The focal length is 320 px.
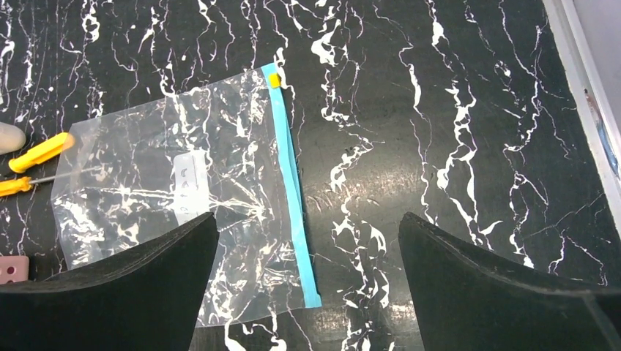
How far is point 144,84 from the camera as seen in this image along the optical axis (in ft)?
1.29

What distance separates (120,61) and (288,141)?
9.99 inches

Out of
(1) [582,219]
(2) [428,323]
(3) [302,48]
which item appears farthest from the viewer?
(3) [302,48]

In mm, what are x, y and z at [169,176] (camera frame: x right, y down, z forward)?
(-164, -3, 367)

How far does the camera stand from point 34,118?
0.41 meters

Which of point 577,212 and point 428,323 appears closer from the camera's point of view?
point 428,323

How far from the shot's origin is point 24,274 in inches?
14.31

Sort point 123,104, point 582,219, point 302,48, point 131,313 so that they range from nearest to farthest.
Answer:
point 131,313, point 582,219, point 302,48, point 123,104

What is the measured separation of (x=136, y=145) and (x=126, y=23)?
0.17 metres

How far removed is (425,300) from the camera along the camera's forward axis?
0.379ft

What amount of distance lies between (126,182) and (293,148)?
8.07 inches

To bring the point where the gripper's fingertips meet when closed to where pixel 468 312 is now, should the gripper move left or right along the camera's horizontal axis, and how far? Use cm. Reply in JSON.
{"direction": "right", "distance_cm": 4.4}

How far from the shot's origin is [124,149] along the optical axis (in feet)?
1.25

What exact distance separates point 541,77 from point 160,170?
0.43 metres

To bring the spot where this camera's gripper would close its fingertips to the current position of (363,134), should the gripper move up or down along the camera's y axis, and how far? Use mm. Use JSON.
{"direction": "up", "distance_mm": 67}

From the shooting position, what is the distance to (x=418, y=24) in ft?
1.15

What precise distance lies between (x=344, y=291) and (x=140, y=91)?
1.110 ft

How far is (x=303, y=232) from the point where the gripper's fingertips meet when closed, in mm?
166

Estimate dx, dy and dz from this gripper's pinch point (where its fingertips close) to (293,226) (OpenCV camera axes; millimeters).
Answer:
(-16, 28, 167)

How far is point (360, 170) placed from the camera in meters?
0.34

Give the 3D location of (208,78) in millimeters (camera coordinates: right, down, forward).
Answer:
(-123, -120, 380)

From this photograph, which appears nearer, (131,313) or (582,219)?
(131,313)

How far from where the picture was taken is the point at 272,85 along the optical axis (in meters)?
0.36

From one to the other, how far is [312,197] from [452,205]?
0.464ft

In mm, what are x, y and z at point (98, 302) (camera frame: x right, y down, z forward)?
(-45, 26, 66)

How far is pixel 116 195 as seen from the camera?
37.4 cm

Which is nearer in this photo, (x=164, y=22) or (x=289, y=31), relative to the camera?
(x=289, y=31)
